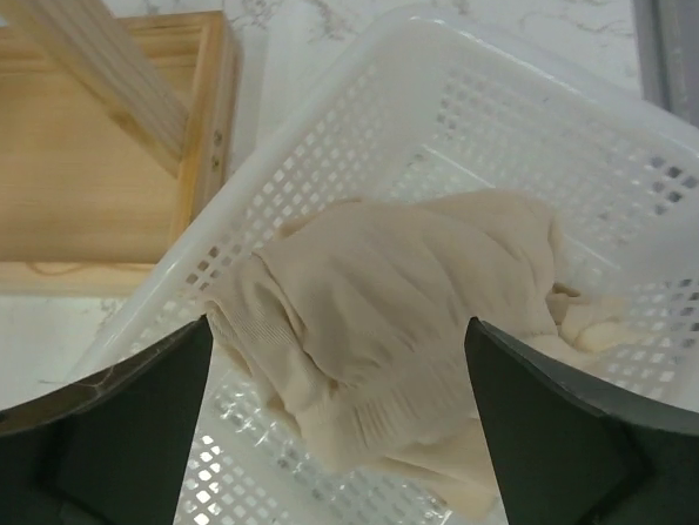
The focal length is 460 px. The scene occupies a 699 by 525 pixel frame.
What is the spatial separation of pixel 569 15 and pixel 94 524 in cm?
47.6

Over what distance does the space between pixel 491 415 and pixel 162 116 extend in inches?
11.53

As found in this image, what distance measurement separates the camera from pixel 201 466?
324mm

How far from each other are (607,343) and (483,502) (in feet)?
0.386

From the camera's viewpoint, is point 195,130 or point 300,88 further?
point 300,88

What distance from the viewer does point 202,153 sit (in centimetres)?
34.7

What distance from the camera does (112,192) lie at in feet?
1.313

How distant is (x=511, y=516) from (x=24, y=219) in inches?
17.86

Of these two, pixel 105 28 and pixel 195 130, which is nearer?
pixel 105 28

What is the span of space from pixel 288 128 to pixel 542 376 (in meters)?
0.228

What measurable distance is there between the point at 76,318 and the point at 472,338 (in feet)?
1.162

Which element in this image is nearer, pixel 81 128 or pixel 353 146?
pixel 353 146

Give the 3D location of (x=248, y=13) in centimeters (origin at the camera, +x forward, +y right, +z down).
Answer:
(44.4, -9.8, -24.1)

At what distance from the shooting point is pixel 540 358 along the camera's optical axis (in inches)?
4.23

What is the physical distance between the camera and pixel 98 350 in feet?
0.834

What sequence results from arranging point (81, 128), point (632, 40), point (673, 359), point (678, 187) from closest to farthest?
point (673, 359)
point (678, 187)
point (632, 40)
point (81, 128)

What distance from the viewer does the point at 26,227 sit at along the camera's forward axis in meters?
0.401

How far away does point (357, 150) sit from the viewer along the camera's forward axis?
33.4 cm

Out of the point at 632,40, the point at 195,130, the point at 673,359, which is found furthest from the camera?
the point at 632,40

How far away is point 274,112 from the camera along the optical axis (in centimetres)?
40.9

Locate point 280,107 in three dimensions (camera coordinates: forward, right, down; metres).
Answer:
(0.409, -0.062, -0.138)

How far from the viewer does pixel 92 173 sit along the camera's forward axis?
408 millimetres

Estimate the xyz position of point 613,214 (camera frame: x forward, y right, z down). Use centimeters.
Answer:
(30.7, 17.6, -3.2)
